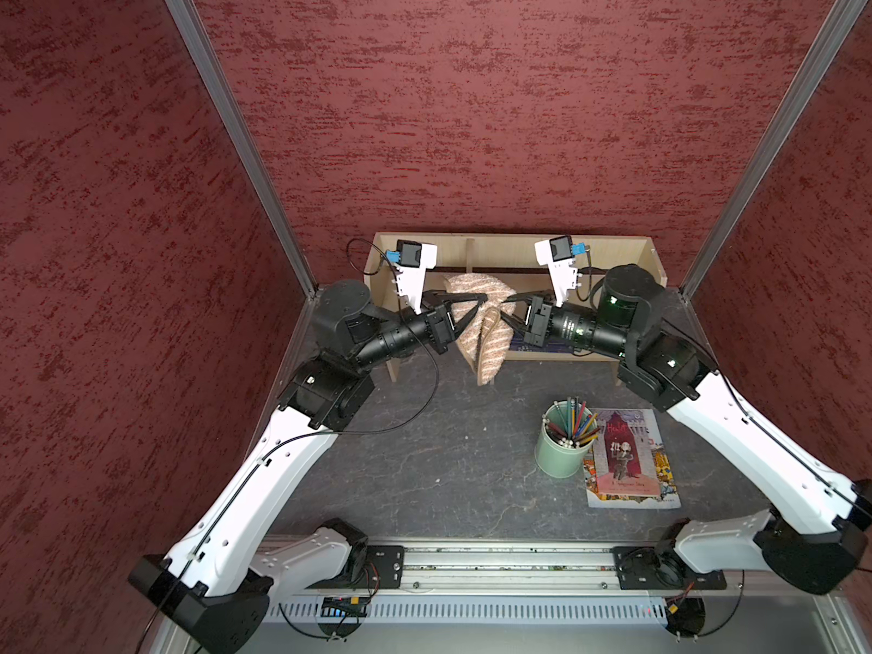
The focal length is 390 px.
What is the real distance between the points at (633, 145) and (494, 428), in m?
0.74
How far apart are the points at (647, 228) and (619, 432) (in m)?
0.57
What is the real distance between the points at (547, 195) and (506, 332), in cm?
58.0
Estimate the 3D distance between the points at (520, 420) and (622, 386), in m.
0.28
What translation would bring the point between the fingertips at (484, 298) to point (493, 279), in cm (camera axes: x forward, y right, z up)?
-0.7, 1.3, 2.6
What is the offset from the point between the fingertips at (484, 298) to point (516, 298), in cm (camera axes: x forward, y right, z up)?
-2.1, 4.6, -0.1
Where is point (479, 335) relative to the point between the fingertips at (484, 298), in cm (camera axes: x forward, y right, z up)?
-1.2, -0.6, -5.4
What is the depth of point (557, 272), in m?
0.53
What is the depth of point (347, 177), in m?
0.98
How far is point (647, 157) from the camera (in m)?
0.94
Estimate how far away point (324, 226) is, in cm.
110.2
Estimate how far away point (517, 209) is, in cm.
105.2
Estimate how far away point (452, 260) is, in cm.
87.0
